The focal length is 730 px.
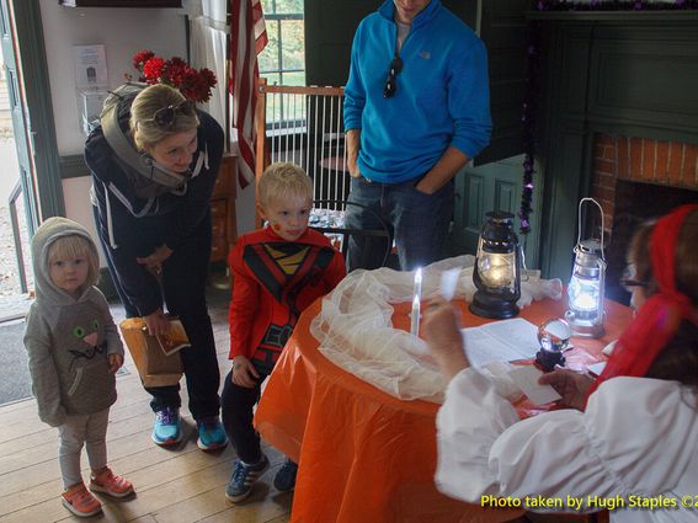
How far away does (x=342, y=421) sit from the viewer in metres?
1.51

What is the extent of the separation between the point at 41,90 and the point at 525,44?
2263 millimetres

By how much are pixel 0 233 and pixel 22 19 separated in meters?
2.40

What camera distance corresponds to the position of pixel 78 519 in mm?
2146

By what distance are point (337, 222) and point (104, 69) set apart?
138 centimetres

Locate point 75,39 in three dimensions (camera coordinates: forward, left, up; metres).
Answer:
(3.42, 1.28, 1.04)

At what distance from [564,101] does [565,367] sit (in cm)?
214

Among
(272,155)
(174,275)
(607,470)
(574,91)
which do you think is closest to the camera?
(607,470)

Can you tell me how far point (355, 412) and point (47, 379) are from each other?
98 cm

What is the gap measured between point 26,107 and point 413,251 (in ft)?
6.60

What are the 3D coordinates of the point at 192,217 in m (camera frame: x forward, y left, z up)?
(2.27, 0.49, 0.14)

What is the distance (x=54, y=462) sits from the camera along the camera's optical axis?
2.44 meters

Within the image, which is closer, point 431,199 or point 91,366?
point 91,366

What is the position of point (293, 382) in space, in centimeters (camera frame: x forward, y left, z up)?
(167, 13, -28)

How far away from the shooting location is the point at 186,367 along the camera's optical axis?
8.12 feet

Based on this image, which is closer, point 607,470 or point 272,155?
point 607,470

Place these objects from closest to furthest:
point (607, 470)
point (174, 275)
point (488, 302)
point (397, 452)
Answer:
point (607, 470), point (397, 452), point (488, 302), point (174, 275)

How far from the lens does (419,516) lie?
1.49 meters

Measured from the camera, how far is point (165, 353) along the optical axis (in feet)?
7.49

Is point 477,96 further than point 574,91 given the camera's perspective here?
No

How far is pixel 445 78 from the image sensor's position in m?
2.42

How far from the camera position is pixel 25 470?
2.39 meters

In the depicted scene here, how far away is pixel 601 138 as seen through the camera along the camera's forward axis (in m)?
3.34
